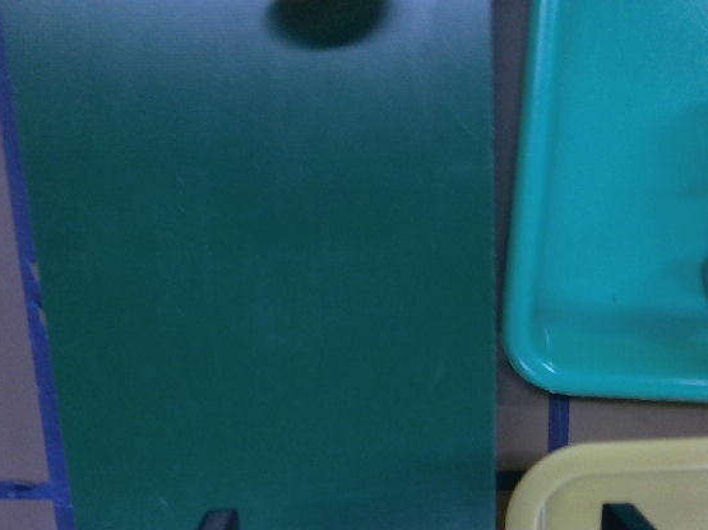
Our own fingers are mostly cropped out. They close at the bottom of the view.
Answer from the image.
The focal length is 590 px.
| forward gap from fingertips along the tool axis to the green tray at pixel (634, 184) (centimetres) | 11 |
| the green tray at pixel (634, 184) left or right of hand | right |
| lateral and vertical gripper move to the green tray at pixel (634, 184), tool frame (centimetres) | right: 10, up: 10 |
